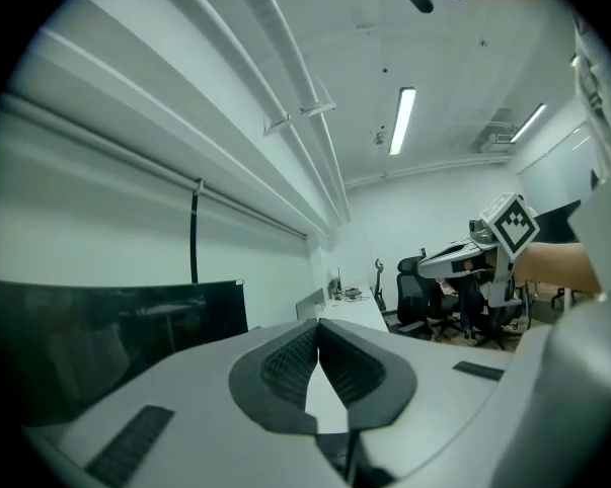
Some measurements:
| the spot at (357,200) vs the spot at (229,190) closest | spot at (229,190) |
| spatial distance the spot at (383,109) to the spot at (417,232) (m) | 2.22 |
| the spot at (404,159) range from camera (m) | 2.66 |
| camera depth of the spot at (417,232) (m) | 2.50 |
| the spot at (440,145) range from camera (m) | 2.15 |
